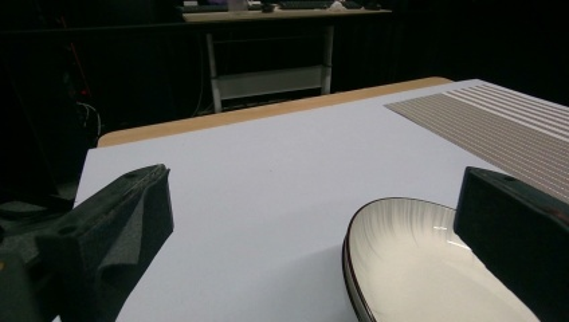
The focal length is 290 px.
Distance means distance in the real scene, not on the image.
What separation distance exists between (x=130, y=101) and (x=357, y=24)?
4.125 ft

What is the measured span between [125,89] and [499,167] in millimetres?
1722

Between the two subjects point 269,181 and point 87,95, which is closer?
point 269,181

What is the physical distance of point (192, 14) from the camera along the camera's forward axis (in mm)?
1284

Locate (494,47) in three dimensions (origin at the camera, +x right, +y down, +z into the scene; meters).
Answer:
(0.737, -0.401, 1.016)

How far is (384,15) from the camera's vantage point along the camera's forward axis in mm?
1277

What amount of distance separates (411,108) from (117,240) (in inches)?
21.86

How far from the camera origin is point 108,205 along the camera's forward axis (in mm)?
63

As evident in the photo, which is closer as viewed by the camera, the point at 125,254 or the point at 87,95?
the point at 125,254

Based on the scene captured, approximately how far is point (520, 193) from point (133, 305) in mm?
249

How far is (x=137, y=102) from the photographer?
162.4cm

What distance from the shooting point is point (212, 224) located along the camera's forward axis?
292 millimetres

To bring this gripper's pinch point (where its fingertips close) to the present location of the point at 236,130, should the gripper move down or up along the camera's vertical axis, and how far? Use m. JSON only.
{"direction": "up", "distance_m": 0.056}

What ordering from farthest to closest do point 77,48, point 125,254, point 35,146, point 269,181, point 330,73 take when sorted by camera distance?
point 330,73
point 77,48
point 35,146
point 269,181
point 125,254

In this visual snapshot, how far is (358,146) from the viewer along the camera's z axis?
1.386ft

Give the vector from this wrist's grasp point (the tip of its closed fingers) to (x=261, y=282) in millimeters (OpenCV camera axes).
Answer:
(-29, 92, 125)

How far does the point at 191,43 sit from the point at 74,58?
2.024ft

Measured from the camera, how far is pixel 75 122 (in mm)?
1366

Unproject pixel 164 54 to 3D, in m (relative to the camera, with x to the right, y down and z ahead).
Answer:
(-0.637, -0.567, 1.534)

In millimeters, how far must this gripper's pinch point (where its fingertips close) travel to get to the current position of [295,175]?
251

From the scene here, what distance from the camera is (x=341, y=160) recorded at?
0.393m

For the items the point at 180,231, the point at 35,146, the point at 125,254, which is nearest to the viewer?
the point at 125,254

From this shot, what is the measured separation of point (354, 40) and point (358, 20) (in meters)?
0.686

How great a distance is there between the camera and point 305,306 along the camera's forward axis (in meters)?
0.221

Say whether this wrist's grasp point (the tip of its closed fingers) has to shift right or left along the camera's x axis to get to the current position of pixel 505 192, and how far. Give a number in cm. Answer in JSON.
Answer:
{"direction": "right", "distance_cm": 4.5}

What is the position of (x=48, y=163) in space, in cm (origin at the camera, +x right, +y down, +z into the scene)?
(-103.2, 0.7, 126.3)

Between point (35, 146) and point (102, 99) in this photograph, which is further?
point (102, 99)
